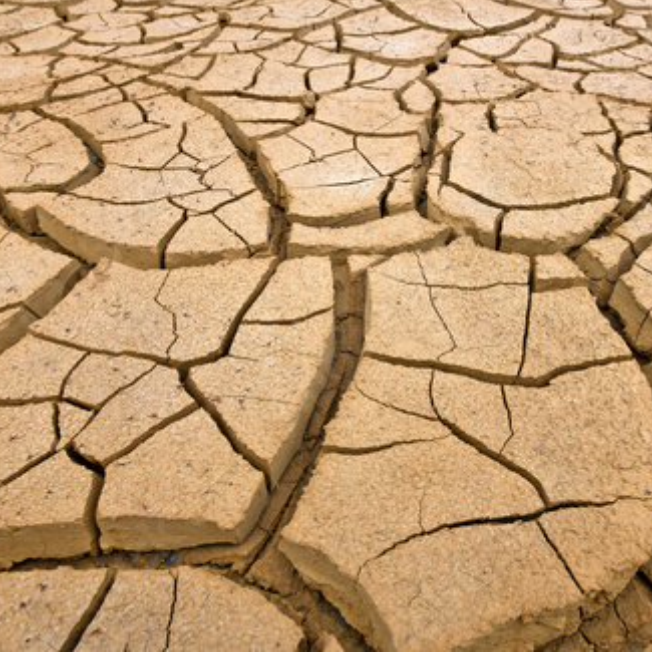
- How long is the dry clay fragment at [155, 309] in actual size (cm)?
- Approx. 20.0 centimetres.
